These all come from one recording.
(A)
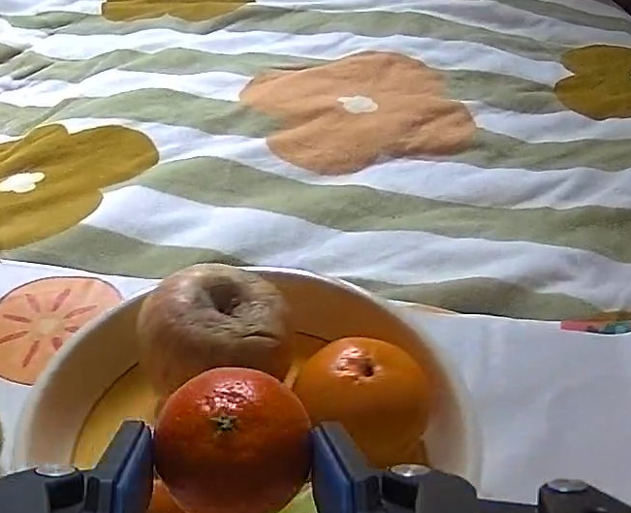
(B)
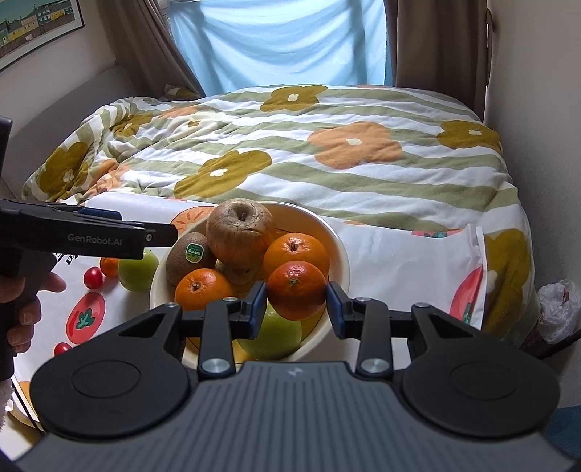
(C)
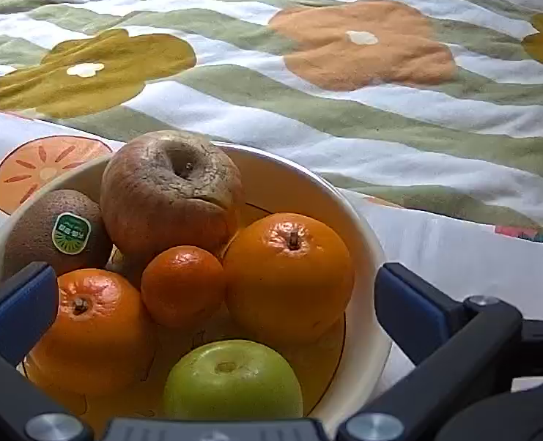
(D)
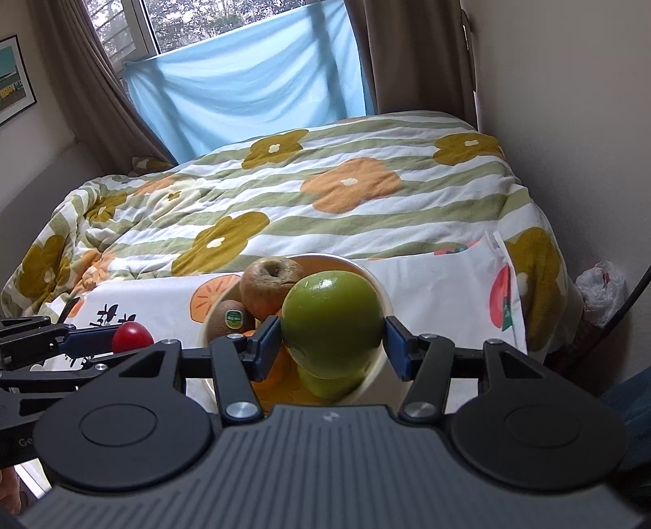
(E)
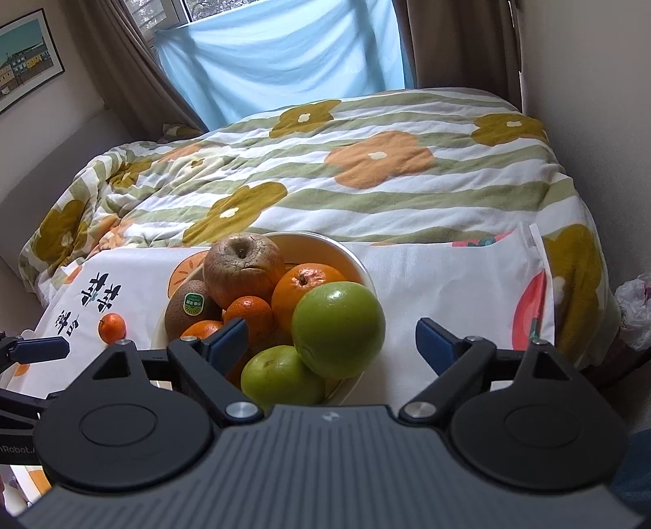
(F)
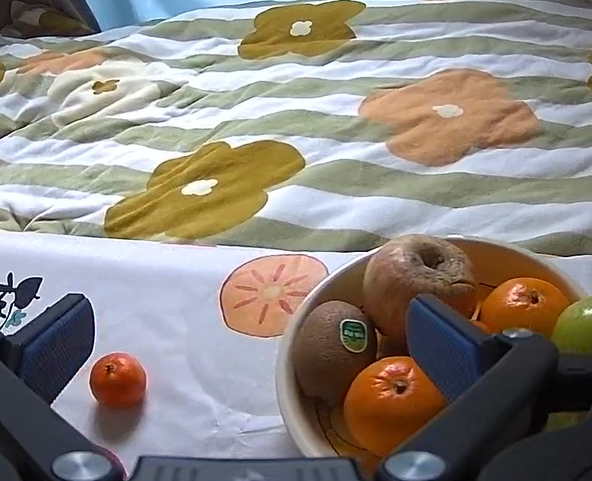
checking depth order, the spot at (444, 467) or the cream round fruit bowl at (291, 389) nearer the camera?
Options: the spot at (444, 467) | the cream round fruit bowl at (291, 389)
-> the spot at (444, 467)
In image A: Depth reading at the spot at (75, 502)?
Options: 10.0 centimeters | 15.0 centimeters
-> 10.0 centimeters
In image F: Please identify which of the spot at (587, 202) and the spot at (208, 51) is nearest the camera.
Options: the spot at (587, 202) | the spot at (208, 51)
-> the spot at (587, 202)
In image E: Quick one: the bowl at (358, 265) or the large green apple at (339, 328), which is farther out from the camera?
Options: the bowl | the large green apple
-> the bowl
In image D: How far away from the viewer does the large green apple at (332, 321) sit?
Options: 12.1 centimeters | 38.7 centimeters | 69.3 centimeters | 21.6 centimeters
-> 12.1 centimeters
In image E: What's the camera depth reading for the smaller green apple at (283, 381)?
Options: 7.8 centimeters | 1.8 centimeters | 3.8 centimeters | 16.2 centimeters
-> 16.2 centimeters
